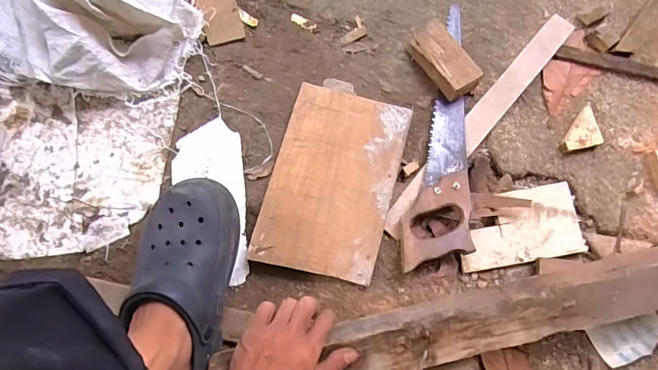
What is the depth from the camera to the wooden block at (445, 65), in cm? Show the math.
Edge pixels: (418, 28), (470, 92)
True size across the view ≈ 12.2 cm
Apparent size = √((470 - 418)² + (92 - 28)²) = 82 px
Focal length ≈ 440 px
Distance from the camera = focal length · true size / apparent size = 440 · 12.2 / 82 = 65.5 cm
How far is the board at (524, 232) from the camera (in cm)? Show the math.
Edge pixels: (461, 264), (585, 240)
True size across the view ≈ 17.8 cm
Apparent size = √((585 - 461)² + (264 - 240)²) = 126 px
Distance from the camera = focal length · true size / apparent size = 440 · 17.8 / 126 = 62.2 cm
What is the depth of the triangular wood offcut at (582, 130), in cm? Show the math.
Edge pixels: (587, 103), (602, 143)
True size across the view ≈ 6.3 cm
Apparent size = √((602 - 587)² + (143 - 103)²) = 43 px
Distance from the camera = focal length · true size / apparent size = 440 · 6.3 / 43 = 64.5 cm
